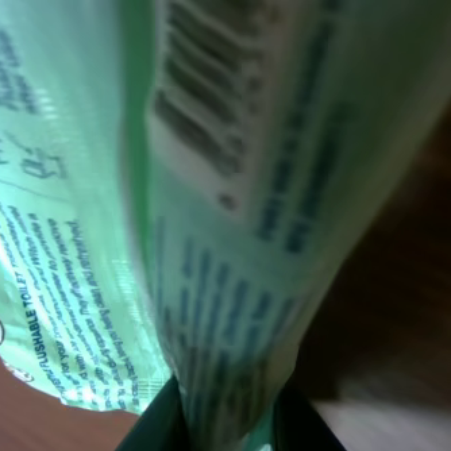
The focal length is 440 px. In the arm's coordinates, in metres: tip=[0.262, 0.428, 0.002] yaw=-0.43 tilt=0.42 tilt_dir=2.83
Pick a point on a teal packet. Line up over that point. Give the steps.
Teal packet: pixel (141, 153)
Where the gripper would land: (237, 402)
Gap right in the image ≈ -0.028 m
Gap up in the image ≈ 0.047 m
Image right, in the arm's axes = (cos(yaw), sin(yaw)) = (cos(-0.43), sin(-0.43)) = (0.909, -0.417)
Image up, in the arm's axes = (-sin(yaw), cos(yaw)) = (0.417, 0.909)
Move = gap right · image right + gap up · image up = -0.028 · (0.909, -0.417) + 0.047 · (0.417, 0.909) = (-0.006, 0.054) m
Goal = tip + move = (0.262, 0.428) + (-0.006, 0.054) = (0.256, 0.482) m
Length of the move = √((-0.006)² + 0.054²) = 0.054 m
Already lined up (within 0.02 m)? 0.054 ≥ 0.02, so no
